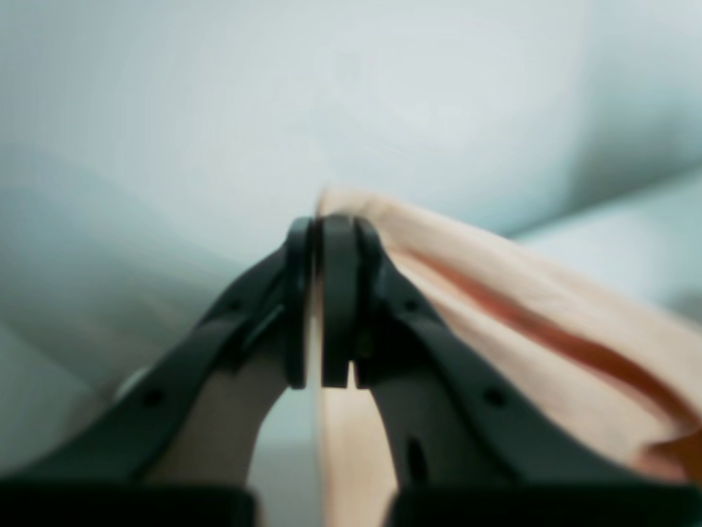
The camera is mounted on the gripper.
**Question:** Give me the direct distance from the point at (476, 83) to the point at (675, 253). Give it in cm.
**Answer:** 35.8

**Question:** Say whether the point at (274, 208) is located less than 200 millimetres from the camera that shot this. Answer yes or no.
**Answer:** No

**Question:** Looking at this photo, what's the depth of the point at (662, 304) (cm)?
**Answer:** 51.8

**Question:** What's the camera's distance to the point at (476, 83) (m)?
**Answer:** 0.514

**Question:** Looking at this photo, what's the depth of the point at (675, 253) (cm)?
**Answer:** 56.2

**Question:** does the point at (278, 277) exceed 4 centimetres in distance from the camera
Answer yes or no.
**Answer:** Yes

